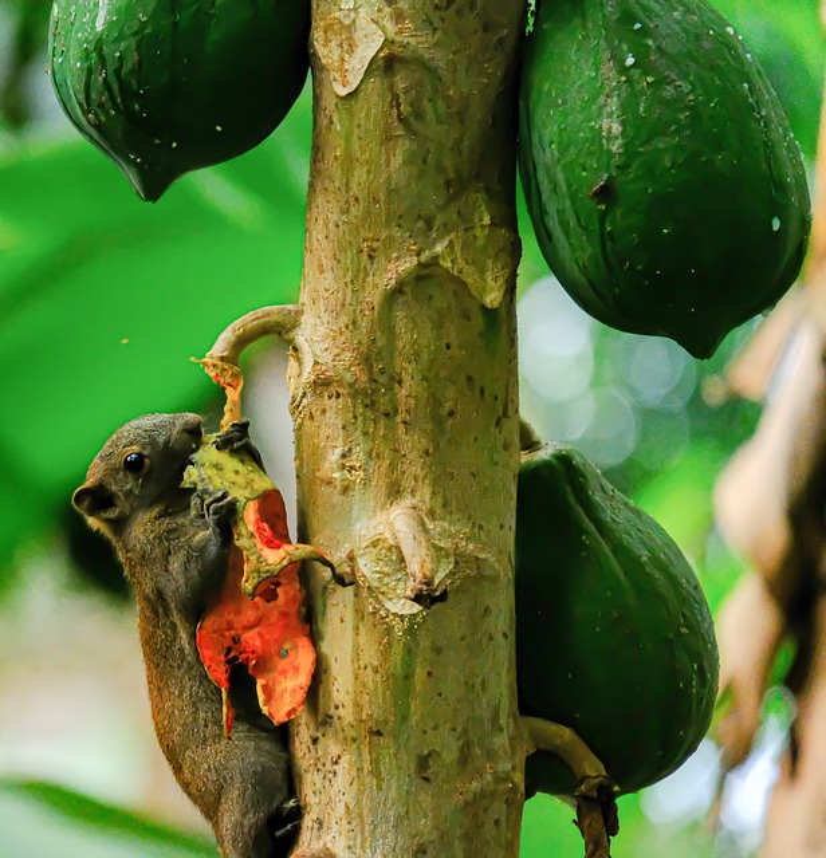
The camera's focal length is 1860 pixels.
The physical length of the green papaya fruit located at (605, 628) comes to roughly 0.116 meters.
